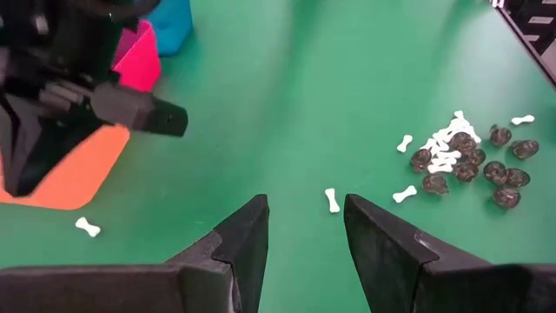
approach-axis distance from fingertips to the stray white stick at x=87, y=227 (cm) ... 12
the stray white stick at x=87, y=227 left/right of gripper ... left
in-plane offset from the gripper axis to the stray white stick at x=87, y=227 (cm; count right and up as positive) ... [-19, -9]
